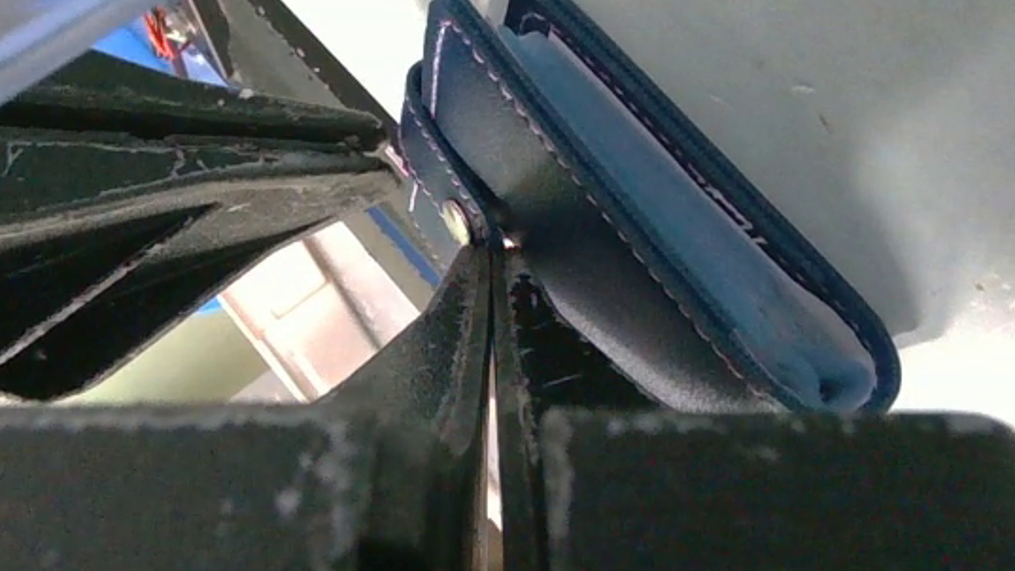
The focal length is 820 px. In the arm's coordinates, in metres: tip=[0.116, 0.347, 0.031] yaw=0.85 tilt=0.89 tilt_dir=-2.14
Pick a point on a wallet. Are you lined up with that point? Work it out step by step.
Wallet: pixel (552, 152)
Going straight down, the gripper lands at: (576, 198)
Offset right in the image ~ 0.010 m (measured in the arm's xy plane; from this camera angle, the point appears left of the landing spot)
Offset up in the image ~ 0.043 m
Image right, in the arm's axes = (cos(yaw), sin(yaw)) = (cos(0.85), sin(0.85)) = (0.660, 0.751)
Image up, in the arm's axes = (-sin(yaw), cos(yaw)) = (-0.751, 0.660)
Move = offset right * image right + offset up * image up = 0.010 * (0.660, 0.751) + 0.043 * (-0.751, 0.660) = (-0.026, 0.036) m
Goal = tip + move = (0.116, 0.347) + (-0.026, 0.036) = (0.090, 0.383) m
Length of the move = sqrt((-0.026)**2 + 0.036**2) = 0.044 m
Lined up (within 0.02 m)? 0.044 >= 0.02, so no
